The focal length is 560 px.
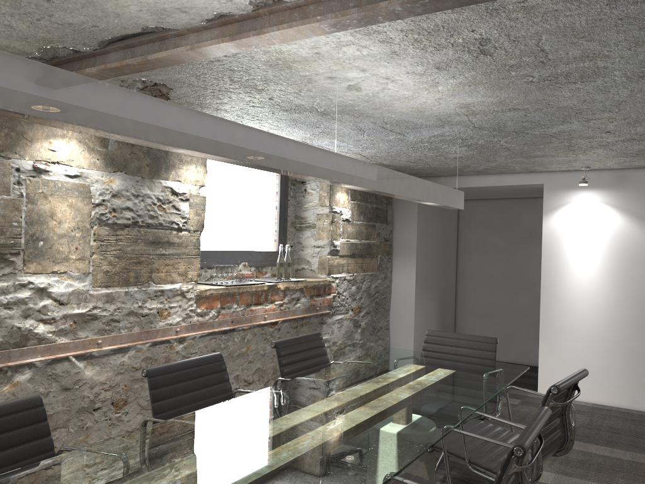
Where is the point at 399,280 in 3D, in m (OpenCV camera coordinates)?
(0.85, 0.43, 6.18)

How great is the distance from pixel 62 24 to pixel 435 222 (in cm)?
509

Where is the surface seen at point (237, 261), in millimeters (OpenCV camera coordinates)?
(-691, 157, 4554)

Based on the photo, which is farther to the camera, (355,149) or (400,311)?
(400,311)

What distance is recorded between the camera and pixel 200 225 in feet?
12.0

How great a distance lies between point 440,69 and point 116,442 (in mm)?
1922

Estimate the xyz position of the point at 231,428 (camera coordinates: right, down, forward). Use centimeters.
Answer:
(-33, 67, 203)

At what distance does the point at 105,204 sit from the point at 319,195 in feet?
7.84

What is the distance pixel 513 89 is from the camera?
105 inches

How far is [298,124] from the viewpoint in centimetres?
359

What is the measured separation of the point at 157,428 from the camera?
199 cm

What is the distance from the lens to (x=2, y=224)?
8.48ft

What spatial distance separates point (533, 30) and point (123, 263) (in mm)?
2386

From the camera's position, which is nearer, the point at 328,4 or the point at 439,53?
the point at 328,4

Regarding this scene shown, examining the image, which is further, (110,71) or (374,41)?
(110,71)

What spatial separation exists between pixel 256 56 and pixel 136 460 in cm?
158

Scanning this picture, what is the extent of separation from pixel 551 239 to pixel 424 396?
3.38m

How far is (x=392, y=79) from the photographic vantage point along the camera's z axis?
8.42ft

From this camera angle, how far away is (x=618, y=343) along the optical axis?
5.03 metres

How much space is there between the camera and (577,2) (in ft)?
5.63

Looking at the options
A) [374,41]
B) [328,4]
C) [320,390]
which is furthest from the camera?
[320,390]

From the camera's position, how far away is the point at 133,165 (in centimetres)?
321

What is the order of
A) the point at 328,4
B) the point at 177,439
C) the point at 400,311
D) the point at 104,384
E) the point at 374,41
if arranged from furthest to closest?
1. the point at 400,311
2. the point at 104,384
3. the point at 374,41
4. the point at 177,439
5. the point at 328,4
